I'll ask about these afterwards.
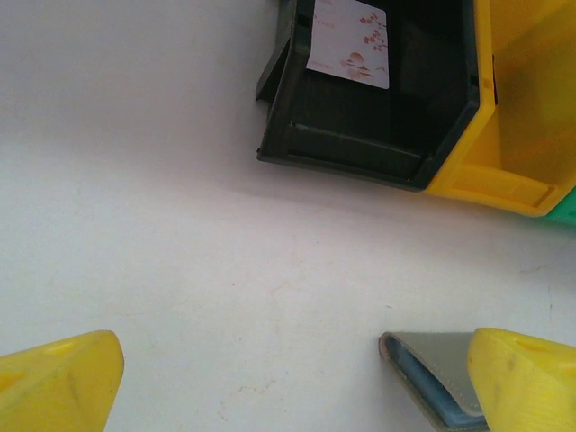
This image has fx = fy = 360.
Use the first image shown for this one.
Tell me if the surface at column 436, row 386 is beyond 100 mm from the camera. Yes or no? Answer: yes
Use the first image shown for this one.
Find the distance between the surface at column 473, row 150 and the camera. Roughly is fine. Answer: The camera sees the surface at column 473, row 150 at a depth of 307 mm.
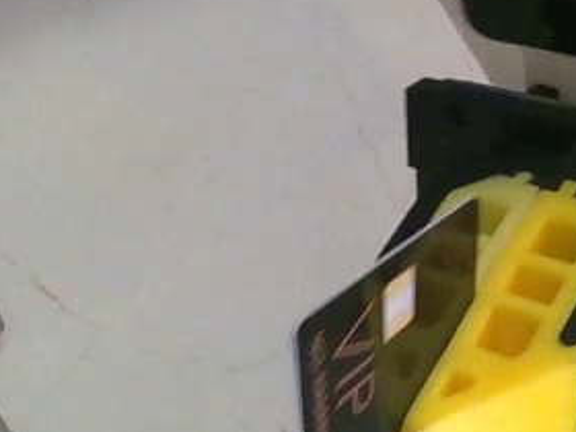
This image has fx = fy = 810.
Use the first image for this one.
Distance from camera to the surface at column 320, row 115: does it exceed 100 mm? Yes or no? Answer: yes
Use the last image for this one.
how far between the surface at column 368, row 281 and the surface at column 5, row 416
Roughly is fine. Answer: The surface at column 5, row 416 lies at a distance from the surface at column 368, row 281 of about 211 mm.
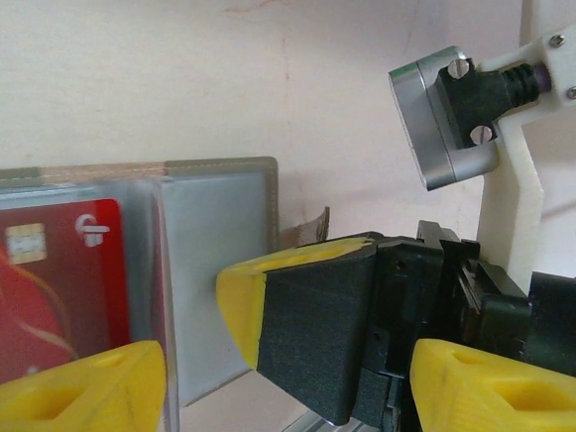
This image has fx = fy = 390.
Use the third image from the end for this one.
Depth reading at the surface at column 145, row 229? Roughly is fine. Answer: By my estimate, the surface at column 145, row 229 is 205 mm from the camera.
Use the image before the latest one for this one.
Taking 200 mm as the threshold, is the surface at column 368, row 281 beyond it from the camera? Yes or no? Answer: no
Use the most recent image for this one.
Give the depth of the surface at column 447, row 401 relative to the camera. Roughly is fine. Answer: By my estimate, the surface at column 447, row 401 is 76 mm from the camera.
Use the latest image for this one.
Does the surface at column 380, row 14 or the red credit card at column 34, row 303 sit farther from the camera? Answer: Checking the surface at column 380, row 14 against the red credit card at column 34, row 303, the farther from the camera turns out to be the surface at column 380, row 14.
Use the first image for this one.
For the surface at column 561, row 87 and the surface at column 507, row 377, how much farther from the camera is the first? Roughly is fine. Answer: Compared with the surface at column 507, row 377, the surface at column 561, row 87 is farther from the lens by 199 mm.
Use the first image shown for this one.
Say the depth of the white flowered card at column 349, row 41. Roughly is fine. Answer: The white flowered card at column 349, row 41 sits 271 mm from the camera.
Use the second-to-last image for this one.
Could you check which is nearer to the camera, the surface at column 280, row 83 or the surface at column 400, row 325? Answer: Of the two, the surface at column 280, row 83 and the surface at column 400, row 325, the one nearest the camera is the surface at column 400, row 325.
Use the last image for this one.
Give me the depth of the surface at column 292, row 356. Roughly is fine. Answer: From where the picture was taken, the surface at column 292, row 356 is about 132 mm away.
